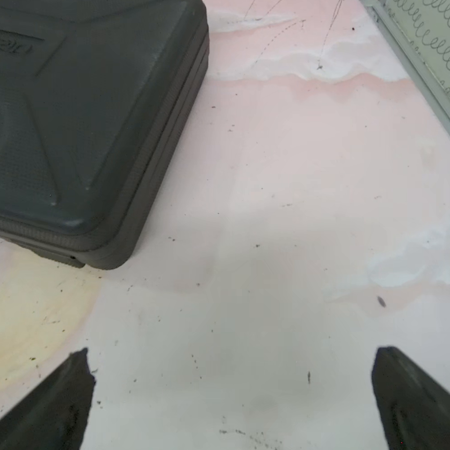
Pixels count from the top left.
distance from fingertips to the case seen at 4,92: 17.3 cm.
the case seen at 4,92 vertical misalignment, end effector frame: 6.0 cm up.
